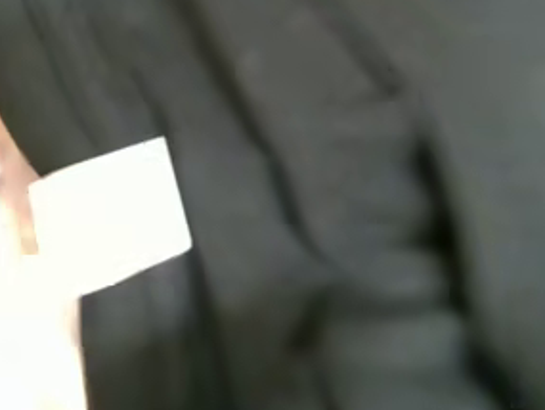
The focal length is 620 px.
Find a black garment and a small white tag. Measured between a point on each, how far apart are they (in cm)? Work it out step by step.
Black garment: at (324, 18), depth ≈ 15.3 cm
Small white tag: at (109, 225), depth ≈ 13.9 cm
Gap across the image ≈ 6.9 cm
Depth gap = 15.3 − 13.9 = 1.4 cm
Distance = √(gap across the image² + depth gap²) = √(6.9² + 1.4²) = 7.0 cm
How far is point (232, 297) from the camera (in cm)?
14.6
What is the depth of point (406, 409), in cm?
14.7
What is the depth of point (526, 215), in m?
0.156
